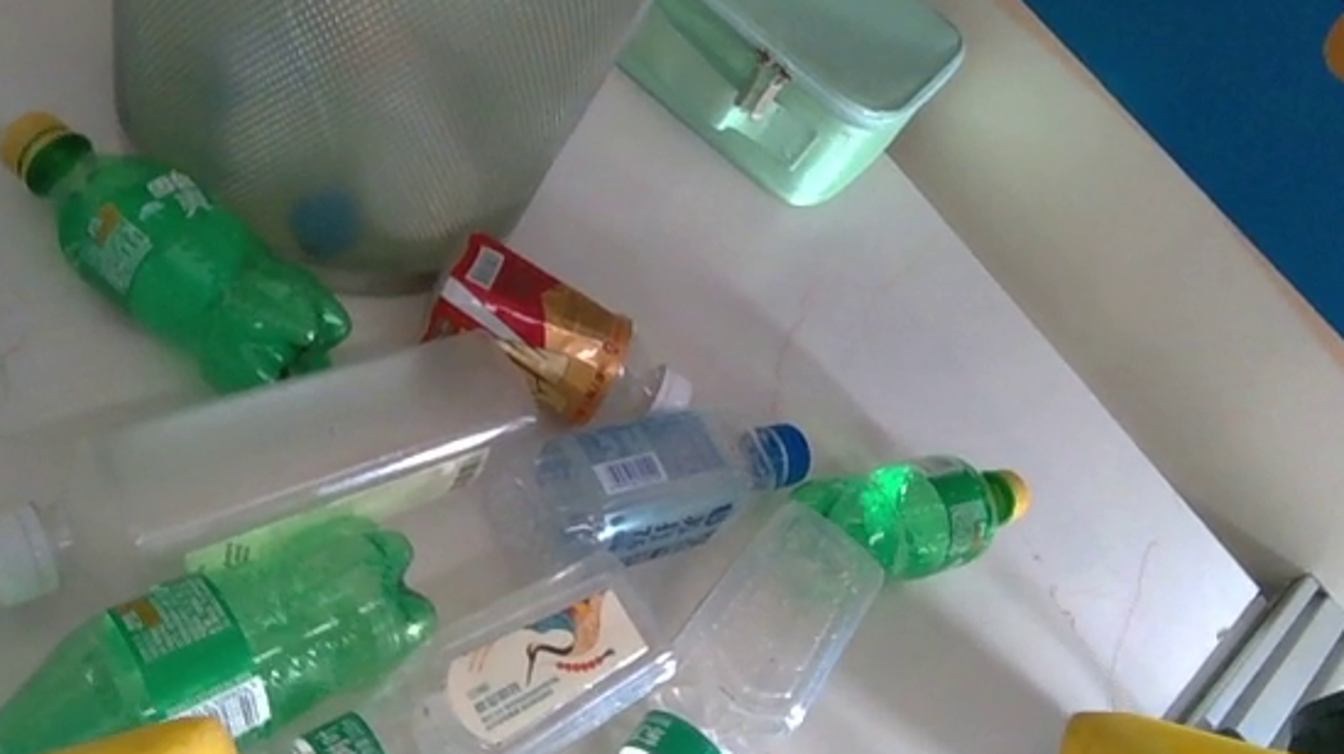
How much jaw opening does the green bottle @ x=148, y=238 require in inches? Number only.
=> 2.2
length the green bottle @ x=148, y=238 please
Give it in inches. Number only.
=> 6.4
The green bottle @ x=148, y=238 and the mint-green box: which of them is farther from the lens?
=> mint-green box
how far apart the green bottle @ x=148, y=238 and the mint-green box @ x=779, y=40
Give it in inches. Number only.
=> 16.2
